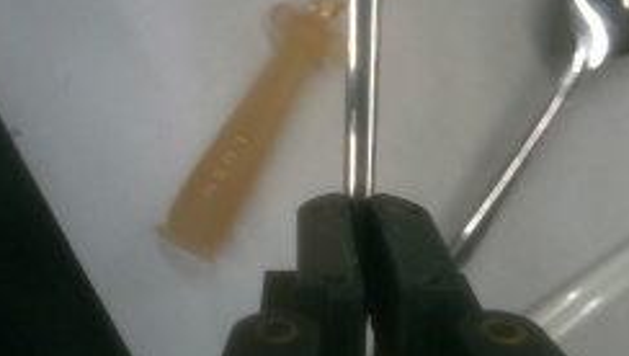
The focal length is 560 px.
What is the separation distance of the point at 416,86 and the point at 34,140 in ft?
0.395

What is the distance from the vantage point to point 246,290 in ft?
0.565

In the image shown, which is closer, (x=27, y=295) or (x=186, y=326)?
(x=186, y=326)

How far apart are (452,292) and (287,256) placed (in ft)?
0.352

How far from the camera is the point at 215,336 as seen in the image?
0.172 metres

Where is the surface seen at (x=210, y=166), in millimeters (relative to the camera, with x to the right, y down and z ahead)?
(-29, -3, 158)

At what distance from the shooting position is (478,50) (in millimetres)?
179

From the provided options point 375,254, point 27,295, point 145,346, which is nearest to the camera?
point 375,254

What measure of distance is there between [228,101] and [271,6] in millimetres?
33

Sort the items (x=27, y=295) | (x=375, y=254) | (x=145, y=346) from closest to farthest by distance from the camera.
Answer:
1. (x=375, y=254)
2. (x=145, y=346)
3. (x=27, y=295)

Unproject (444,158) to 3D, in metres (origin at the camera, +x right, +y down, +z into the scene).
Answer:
(0.041, -0.006, 0.177)

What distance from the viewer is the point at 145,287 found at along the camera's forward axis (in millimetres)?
172

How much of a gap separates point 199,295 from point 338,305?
112mm

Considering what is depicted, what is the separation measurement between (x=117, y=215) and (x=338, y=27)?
8.9 cm

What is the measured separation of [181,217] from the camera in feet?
0.518

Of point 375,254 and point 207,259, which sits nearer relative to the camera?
point 375,254

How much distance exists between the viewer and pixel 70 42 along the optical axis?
0.176 m

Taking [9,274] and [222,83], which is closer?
[222,83]

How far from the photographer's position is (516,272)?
175mm

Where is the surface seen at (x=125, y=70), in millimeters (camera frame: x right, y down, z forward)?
(-59, -33, 176)

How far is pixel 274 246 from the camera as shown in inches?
6.84

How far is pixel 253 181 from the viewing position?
17.5cm

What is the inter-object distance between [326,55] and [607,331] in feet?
0.402
